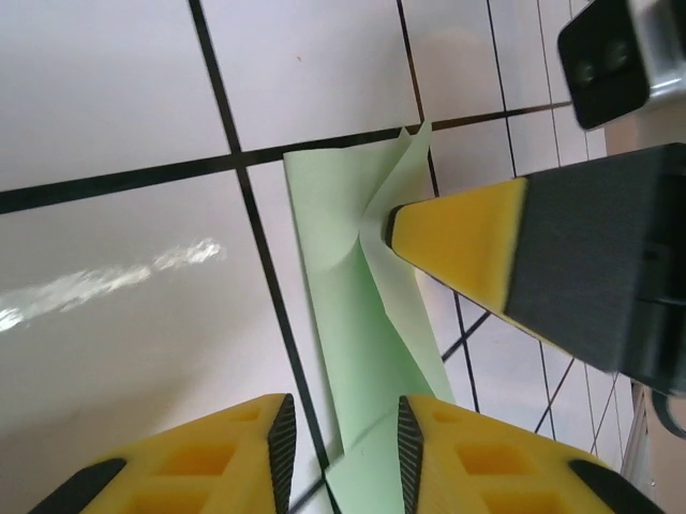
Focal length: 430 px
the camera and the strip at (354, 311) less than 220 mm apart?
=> Yes
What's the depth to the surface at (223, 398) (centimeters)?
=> Approx. 10.8 cm
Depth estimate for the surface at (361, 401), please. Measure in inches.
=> Approx. 5.8 in
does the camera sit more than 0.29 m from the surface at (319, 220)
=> No
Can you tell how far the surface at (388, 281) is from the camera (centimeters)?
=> Approx. 16.1 cm
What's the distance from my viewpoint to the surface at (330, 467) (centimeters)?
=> Approx. 13.5 cm
